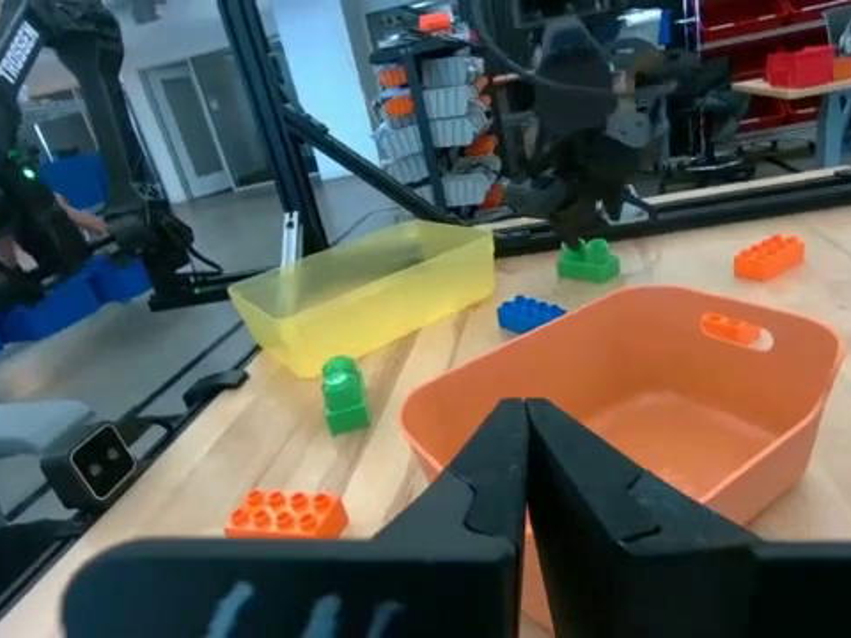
> In this photo, which way must the yellow tray seen at (325, 309) travel vertically to reach the orange block seen at (277, 514): up or down?
down
> To reach the yellow tray seen at (325, 309), which way would the blue brick seen at (525, 312) need to slide across the image, right or left?
left
> which side of the image does the orange block seen at (277, 514) need to move toward to line up with the gripper?
right
> Take the orange block seen at (277, 514) as the reference point: in the frame, is the blue brick seen at (525, 312) up or down from it?
up
> Assess: does a 27 cm forward motion of the gripper take the fingertips past the yellow tray seen at (325, 309)? Return a boolean.
false
> Judging by depth from the camera, is the blue brick seen at (525, 312) closer or farther than the orange block seen at (277, 514)?
farther
